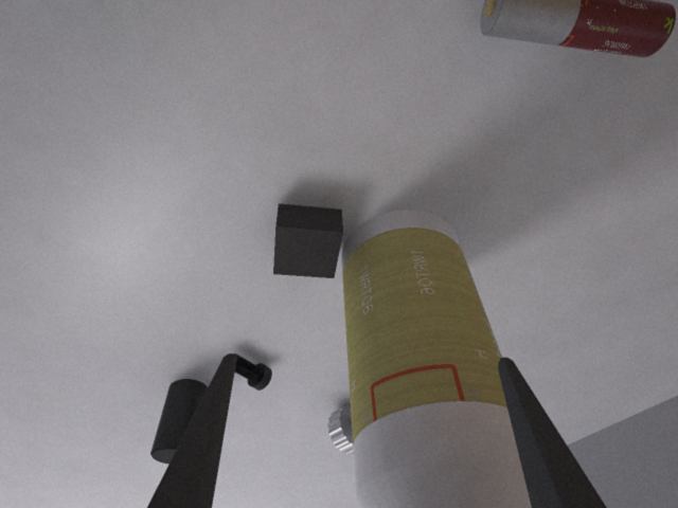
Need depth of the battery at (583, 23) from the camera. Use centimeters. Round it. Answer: 14 cm
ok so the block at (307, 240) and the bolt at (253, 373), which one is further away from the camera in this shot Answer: The bolt
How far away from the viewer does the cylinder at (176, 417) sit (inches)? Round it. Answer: 12 in
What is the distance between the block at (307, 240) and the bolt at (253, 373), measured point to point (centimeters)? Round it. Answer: 14 cm
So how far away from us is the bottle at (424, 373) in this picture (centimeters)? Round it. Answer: 15 cm
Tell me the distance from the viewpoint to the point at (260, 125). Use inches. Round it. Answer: 7 in
